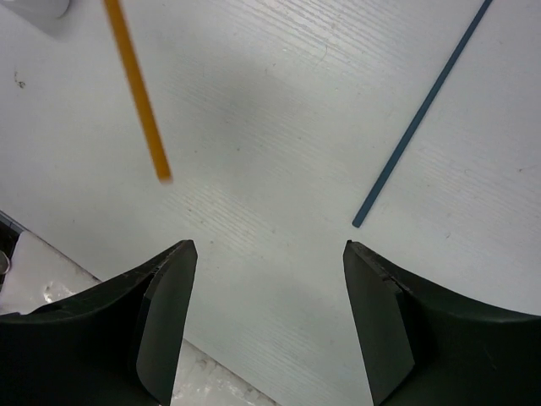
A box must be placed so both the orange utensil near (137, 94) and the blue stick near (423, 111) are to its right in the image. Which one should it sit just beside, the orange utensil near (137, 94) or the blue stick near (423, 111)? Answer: the orange utensil
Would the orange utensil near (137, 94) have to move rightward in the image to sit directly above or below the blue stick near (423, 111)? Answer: yes
